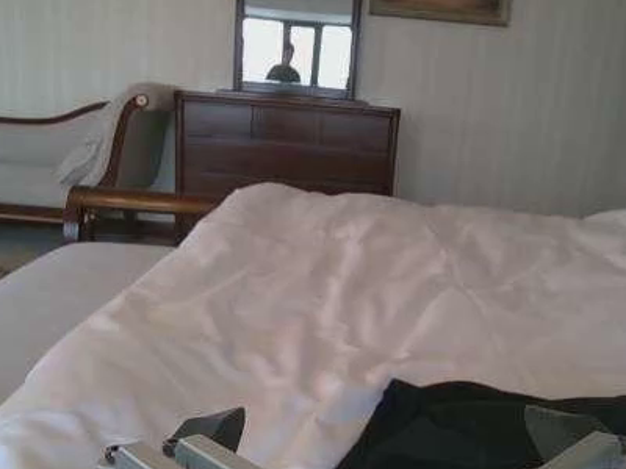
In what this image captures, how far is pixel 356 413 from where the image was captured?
521 millimetres

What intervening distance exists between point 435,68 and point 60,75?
2.13 meters

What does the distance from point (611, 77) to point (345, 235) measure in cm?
295.5

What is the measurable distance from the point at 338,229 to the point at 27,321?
0.62 meters

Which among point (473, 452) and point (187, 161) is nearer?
point (473, 452)

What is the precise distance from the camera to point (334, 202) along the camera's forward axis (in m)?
1.59

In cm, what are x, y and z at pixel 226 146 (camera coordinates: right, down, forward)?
(-43.9, -44.9, 322.5)

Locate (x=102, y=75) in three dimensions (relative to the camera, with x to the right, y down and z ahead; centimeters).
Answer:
(-118.6, -89.5, 363.0)

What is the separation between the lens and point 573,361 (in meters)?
0.67

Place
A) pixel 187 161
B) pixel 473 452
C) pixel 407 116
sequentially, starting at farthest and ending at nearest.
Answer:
pixel 407 116, pixel 187 161, pixel 473 452

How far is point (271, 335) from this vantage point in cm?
70.0

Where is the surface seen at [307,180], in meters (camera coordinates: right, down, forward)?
(-0.024, -0.278, 3.246)

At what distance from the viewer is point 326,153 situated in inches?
126.43

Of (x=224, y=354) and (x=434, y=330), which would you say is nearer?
(x=224, y=354)

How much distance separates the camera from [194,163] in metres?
3.25

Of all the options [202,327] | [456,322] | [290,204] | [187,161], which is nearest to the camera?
[202,327]

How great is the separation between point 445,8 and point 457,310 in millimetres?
3047

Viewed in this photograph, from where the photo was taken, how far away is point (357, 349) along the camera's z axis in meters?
0.68

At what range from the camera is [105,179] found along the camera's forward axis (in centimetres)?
303.2

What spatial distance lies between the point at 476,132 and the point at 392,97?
1.763ft

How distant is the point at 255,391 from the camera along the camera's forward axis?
0.56 metres

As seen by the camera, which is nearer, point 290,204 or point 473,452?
point 473,452

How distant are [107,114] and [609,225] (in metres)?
2.34
